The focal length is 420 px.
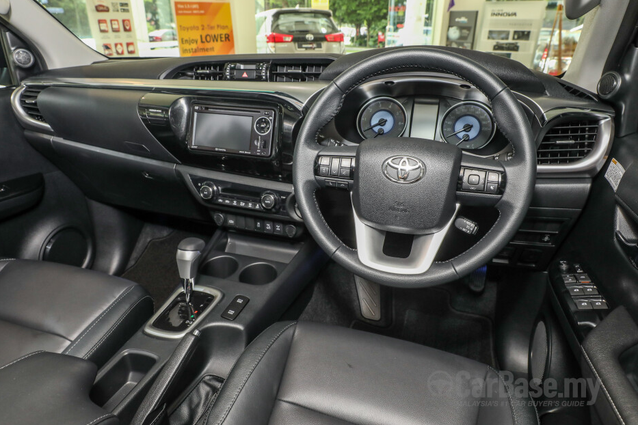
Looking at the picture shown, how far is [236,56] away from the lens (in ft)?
5.20

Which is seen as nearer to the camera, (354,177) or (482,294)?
(354,177)

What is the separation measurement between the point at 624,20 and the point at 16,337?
1807 millimetres

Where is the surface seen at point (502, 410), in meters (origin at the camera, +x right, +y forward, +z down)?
(0.38, 0.86, 0.41)

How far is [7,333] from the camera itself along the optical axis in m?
1.12

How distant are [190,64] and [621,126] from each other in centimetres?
142

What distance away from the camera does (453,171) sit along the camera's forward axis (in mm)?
877

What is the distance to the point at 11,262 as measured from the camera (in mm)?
1401

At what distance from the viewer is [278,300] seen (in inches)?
58.3

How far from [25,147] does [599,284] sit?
2231 millimetres

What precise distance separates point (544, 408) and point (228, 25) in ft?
16.1

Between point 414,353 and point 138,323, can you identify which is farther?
point 138,323

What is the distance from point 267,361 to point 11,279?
92 centimetres

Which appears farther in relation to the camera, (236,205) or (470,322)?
(470,322)

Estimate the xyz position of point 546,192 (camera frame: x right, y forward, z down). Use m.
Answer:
(0.66, 1.22, -0.06)

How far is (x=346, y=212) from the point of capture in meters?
1.40

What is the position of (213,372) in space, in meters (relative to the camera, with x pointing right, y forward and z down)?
(-0.33, 1.31, 0.50)

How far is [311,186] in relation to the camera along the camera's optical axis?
1.00 m

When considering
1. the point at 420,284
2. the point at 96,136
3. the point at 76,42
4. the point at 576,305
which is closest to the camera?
the point at 420,284

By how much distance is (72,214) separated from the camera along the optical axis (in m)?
2.06

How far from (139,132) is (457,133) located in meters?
1.06

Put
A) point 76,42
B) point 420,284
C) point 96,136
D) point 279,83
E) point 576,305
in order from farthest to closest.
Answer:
point 76,42, point 96,136, point 279,83, point 576,305, point 420,284

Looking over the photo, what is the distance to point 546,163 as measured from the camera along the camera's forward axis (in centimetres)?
117
